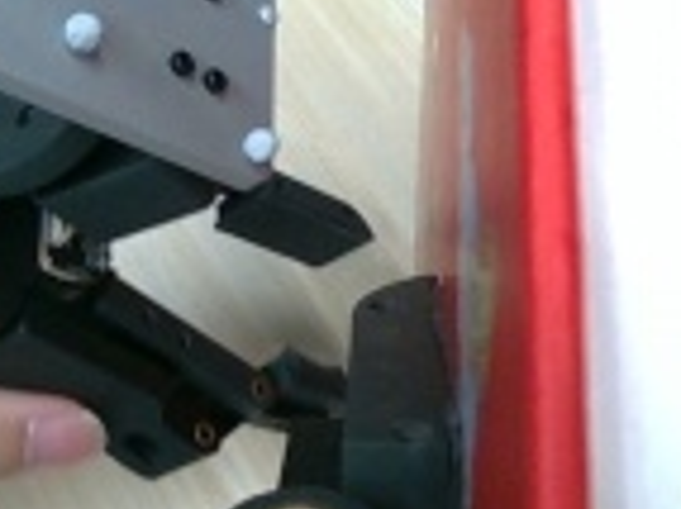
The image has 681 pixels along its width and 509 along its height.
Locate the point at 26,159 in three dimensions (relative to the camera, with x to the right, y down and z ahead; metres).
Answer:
(-0.051, -0.016, 0.174)

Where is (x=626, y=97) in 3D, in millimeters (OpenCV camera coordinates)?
(16, -8, 56)

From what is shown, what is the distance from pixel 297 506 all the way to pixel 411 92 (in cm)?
28.5

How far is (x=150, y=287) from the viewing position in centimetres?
34.4

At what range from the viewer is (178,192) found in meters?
0.19

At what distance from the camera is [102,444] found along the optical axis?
0.718ft

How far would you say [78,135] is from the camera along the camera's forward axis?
17.3 cm

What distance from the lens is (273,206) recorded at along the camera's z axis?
27.7 centimetres

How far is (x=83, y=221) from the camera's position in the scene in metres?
0.20

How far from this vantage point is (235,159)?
0.18 meters

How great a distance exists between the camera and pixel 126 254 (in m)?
0.35

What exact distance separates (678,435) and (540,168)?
0.051 feet

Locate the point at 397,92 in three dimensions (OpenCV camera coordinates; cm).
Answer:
(2.0, -5.4, 35.2)

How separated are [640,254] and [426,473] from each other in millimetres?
36

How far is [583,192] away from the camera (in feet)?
0.18

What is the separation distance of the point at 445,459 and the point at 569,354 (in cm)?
3.5
